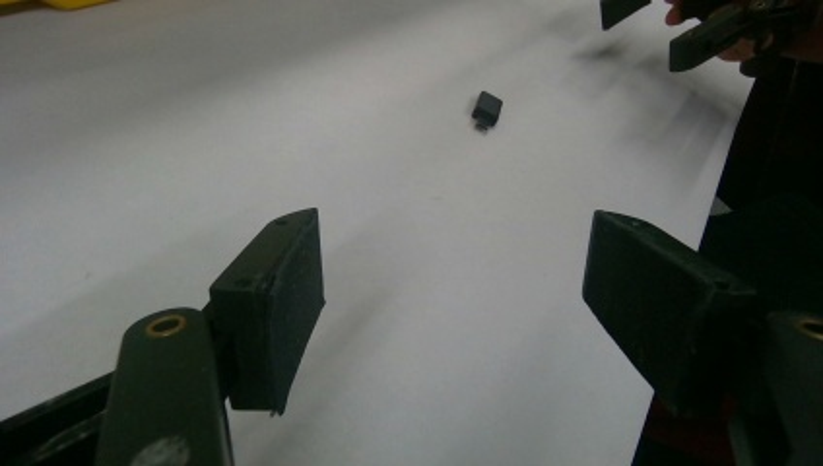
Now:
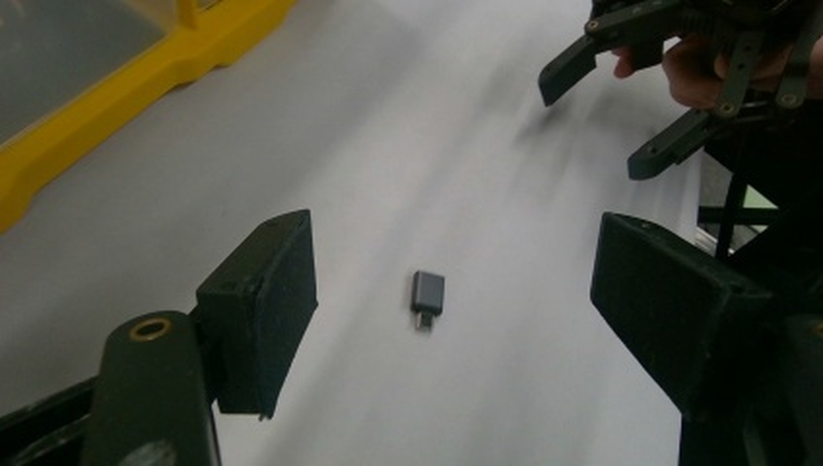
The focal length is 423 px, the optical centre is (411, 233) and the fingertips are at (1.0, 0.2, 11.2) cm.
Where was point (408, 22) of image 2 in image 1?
out of view
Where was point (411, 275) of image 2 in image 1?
[475, 98]
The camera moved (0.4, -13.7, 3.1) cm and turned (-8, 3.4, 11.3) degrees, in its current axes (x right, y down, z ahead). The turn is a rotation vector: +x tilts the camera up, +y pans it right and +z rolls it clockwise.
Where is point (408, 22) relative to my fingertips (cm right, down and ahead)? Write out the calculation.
Match in image 1: out of view, so can't triangulate
Depth by eye ≈ 29.0 cm
Right of the camera = (x - centre x) * depth / focal length = (408 - 411) * 29.0 / 423 = -0.2 cm
Down from the camera = (y - centre y) * depth / focal length = (22 - 233) * 29.0 / 423 = -14.5 cm
Offset = (right, down, depth) - fingertips = (-0.2, -14.5, 29.0) - (1.0, 0.2, 11.2) = (-1.2, -14.7, 17.8) cm
Between the fingers? no
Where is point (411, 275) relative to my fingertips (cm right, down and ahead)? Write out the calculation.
Match in image 1: (475, 98)
Lens distortion: small
Corrected for the turn = (475, 98) rotated by (8, -3.4, -11.3) degrees = (418, 23)
Shift in y = 23 - 275 = -252 px
Pixels from centre = 23 - 233 = -210 px
Depth = (focal length * move down - pixels from centre * move ahead) / shift = (423 * (-13.7) - (-210) * 3.1) / (-252) = (-5795.1 - (-651)) / (-252) = -5144.1 / (-252) = 20.4 cm
Right of the camera = (x - centre x) * depth / focal length = (411 - 411) * 20.4 / 423 = 0.0 cm
Down from the camera = (y - centre y) * depth / focal length = (275 - 233) * 20.4 / 423 = 2.0 cm
Offset = (right, down, depth) - fingertips = (0.0, 2.0, 20.4) - (1.0, 0.2, 11.2) = (-1.0, 1.8, 9.2) cm
Between the fingers? no
